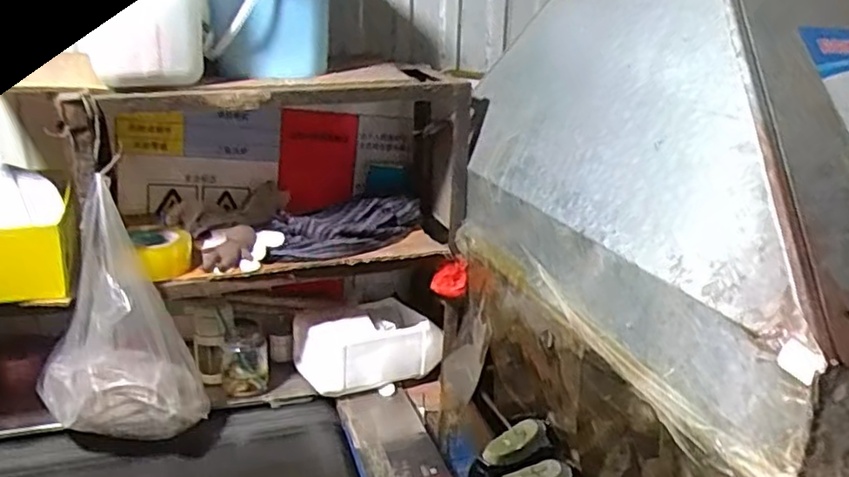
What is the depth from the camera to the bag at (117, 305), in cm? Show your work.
Edge pixels: (92, 178), (207, 417)
Actual size across the line of sight ≈ 39.6 cm
Size in pixels = √((207 - 92)² + (417 - 178)²) = 265 px
Focal length ≈ 640 px
Depth = focal length · actual size / size in pixels = 640 · 39.6 / 265 = 95.6 cm
